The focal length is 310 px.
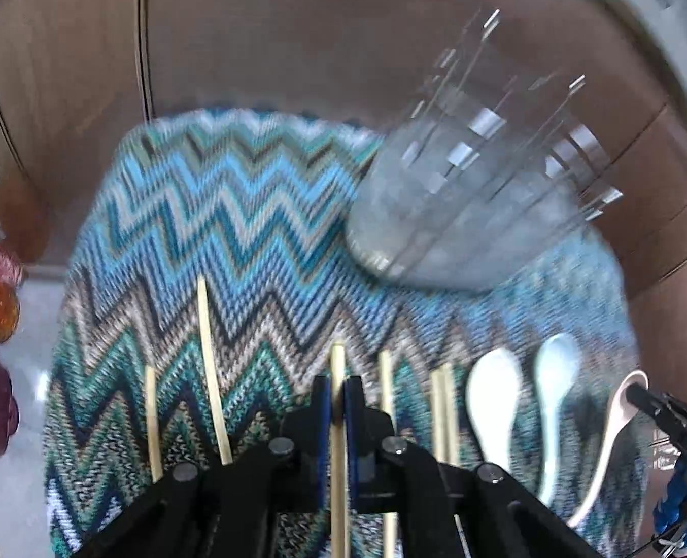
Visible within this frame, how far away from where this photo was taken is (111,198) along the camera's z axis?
0.18 metres

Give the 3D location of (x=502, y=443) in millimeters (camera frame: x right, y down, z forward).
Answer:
(113, 113, 176)

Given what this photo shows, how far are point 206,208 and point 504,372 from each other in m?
0.25

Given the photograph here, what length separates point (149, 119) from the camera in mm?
267

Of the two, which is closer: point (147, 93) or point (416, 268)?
point (416, 268)

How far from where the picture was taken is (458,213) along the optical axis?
0.514 ft

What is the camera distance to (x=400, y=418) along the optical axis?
0.17 meters

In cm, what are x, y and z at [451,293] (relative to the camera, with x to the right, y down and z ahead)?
(8.3, 1.1, 22.9)

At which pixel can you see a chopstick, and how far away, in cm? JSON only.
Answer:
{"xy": [339, 469], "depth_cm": 14.0}

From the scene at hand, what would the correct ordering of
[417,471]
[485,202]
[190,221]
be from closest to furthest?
[417,471]
[485,202]
[190,221]

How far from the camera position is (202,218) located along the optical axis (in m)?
0.20

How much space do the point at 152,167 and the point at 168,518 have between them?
246 millimetres

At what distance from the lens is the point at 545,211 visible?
0.510 feet

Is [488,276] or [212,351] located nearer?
[212,351]

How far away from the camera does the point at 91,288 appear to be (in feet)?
0.47

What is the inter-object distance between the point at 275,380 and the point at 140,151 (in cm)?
22.4

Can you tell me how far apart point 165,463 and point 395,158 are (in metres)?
0.20

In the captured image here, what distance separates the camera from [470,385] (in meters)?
0.19
